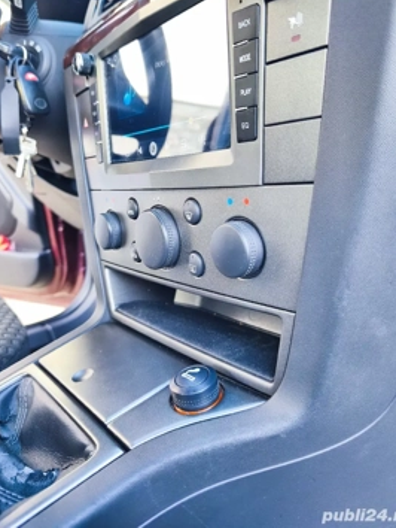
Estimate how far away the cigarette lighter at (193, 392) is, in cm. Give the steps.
Endpoints: (169, 390), (223, 390)
Actual span ≈ 3.3 cm
Apparent span = 223 − 169 = 54 px
Focal length ≈ 400 px
Distance from the camera = focal length × actual span / apparent span = 400 × 3.3 / 54 = 24.4 cm
